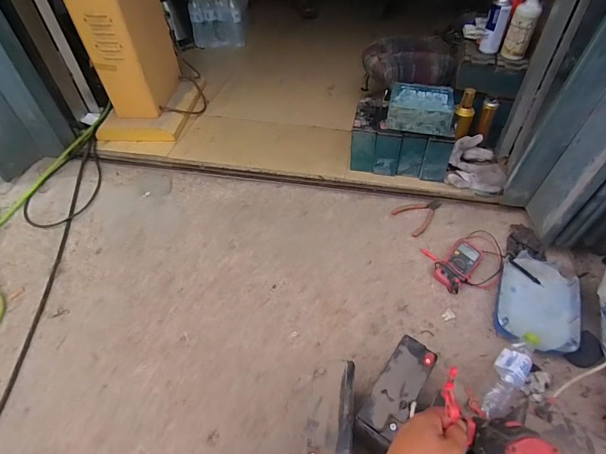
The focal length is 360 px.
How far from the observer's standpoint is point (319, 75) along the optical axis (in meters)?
1.696

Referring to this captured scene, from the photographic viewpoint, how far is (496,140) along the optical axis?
45.68 inches

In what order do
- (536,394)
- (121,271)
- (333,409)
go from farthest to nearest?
(121,271) → (536,394) → (333,409)

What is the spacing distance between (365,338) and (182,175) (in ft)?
2.528

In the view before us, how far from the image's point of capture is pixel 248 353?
0.847 m

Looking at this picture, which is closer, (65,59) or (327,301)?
(327,301)

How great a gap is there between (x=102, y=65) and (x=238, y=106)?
1.557ft

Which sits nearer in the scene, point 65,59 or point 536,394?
point 536,394

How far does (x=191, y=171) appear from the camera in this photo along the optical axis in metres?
1.207

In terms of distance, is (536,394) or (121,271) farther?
(121,271)

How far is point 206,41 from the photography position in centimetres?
192.3

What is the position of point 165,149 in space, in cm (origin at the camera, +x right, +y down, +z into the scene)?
(-45.5, -25.9, 126.1)

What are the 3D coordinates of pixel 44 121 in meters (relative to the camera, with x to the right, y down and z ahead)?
(-0.779, -0.322, 1.181)

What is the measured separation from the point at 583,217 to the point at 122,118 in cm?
145.4

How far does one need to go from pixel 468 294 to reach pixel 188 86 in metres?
1.322

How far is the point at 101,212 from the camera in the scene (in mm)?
1123

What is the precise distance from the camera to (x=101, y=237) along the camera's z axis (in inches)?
42.23

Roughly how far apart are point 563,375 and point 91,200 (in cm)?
135.5

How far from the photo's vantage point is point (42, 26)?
1209 mm

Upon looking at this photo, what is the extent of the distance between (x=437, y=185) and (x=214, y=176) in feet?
2.345

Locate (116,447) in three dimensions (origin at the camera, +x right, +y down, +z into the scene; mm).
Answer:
(-361, 432, 744)

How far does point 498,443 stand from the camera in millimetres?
348

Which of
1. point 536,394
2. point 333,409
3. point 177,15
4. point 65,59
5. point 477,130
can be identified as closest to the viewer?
point 333,409
